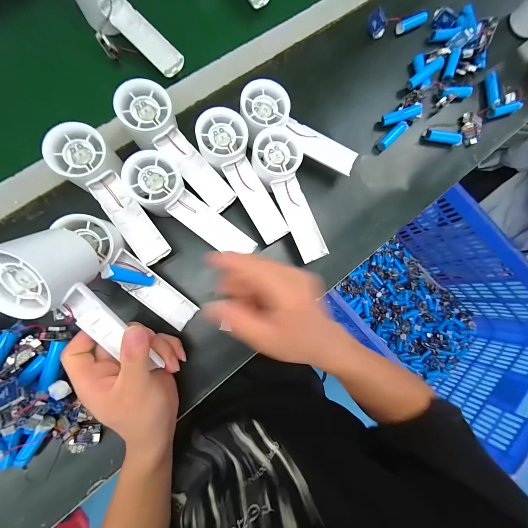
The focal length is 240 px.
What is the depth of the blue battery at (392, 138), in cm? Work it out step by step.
Opposite edges: (377, 150), (406, 121)
Actual span ≈ 5.9 cm
Apparent span = √((406 - 377)² + (150 - 121)²) = 41 px
Depth = focal length × actual span / apparent span = 240 × 5.9 / 41 = 34.5 cm
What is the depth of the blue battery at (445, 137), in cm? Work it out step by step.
Opposite edges: (423, 134), (462, 140)
Actual span ≈ 5.8 cm
Apparent span = √((462 - 423)² + (140 - 134)²) = 39 px
Depth = focal length × actual span / apparent span = 240 × 5.8 / 39 = 35.7 cm
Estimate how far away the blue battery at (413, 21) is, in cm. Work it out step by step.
Opposite edges: (394, 30), (428, 14)
Actual span ≈ 5.8 cm
Apparent span = √((428 - 394)² + (30 - 14)²) = 38 px
Depth = focal length × actual span / apparent span = 240 × 5.8 / 38 = 36.6 cm
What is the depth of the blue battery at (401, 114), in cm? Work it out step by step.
Opposite edges: (381, 122), (422, 108)
Actual span ≈ 6.2 cm
Apparent span = √((422 - 381)² + (122 - 108)²) = 43 px
Depth = focal length × actual span / apparent span = 240 × 6.2 / 43 = 34.6 cm
